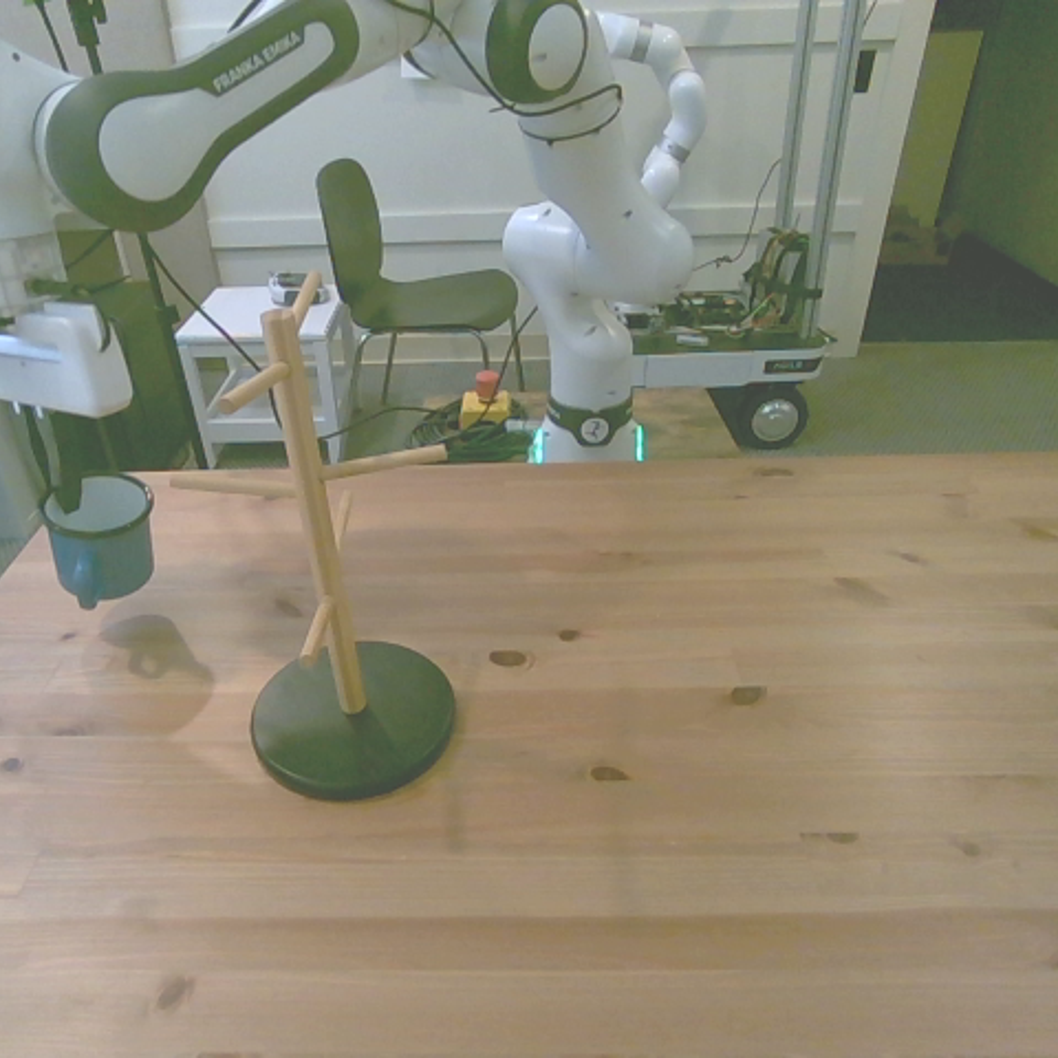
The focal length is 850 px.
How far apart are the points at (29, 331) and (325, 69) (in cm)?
29.1
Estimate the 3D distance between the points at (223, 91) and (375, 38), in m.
0.167
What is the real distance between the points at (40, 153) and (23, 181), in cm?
2.6
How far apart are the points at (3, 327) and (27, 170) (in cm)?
11.4
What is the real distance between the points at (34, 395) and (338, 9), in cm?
36.8
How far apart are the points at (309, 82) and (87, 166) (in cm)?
17.8
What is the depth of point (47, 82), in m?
0.605
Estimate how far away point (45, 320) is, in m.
0.612
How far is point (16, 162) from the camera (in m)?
0.593
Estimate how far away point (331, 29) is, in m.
0.628
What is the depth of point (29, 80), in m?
0.597
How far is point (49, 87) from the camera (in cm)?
60.7
